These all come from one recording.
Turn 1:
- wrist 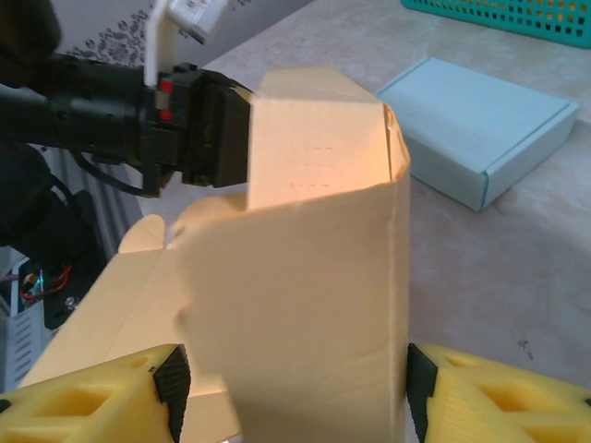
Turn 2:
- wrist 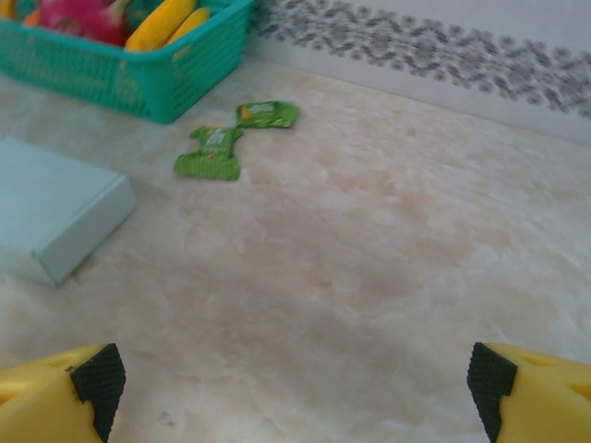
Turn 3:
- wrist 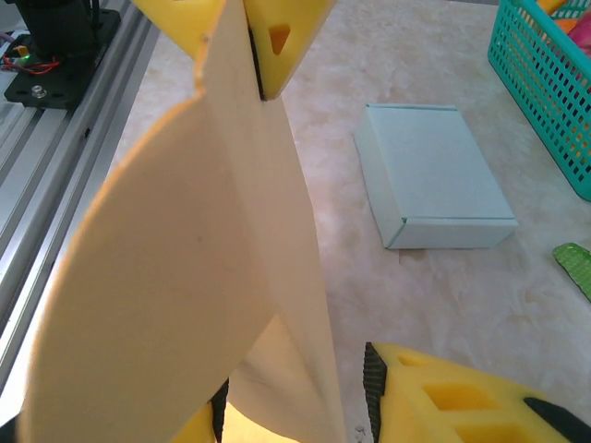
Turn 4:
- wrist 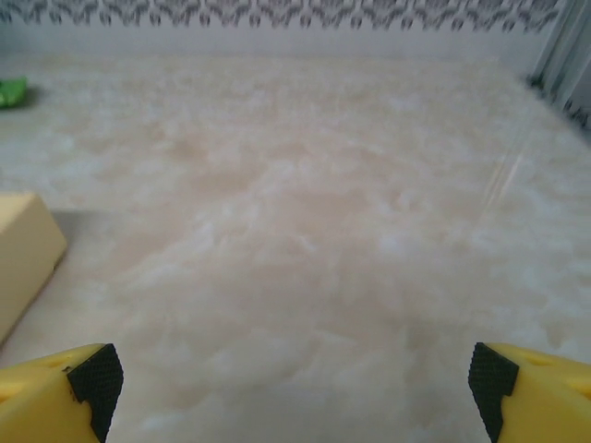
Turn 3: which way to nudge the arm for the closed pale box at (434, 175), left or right right
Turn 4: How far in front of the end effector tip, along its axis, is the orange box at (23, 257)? approx. 86 millimeters
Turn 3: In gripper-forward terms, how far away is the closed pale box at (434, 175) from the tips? approx. 237 millimeters
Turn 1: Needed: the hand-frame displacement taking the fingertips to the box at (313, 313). right: 3 millimeters / up: 24 millimeters / back: 9 millimeters
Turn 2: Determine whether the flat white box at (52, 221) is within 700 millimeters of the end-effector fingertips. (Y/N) Y
